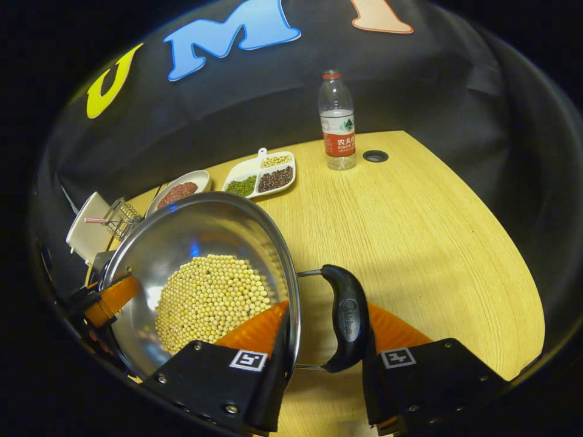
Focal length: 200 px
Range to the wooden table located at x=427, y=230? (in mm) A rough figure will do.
It's 215 millimeters away.
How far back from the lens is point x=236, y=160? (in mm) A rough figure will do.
I'd estimate 527 millimeters.
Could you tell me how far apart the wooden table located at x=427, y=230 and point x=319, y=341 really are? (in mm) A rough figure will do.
Close to 207 millimeters.
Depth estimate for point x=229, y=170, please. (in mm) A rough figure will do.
Around 493 millimeters.
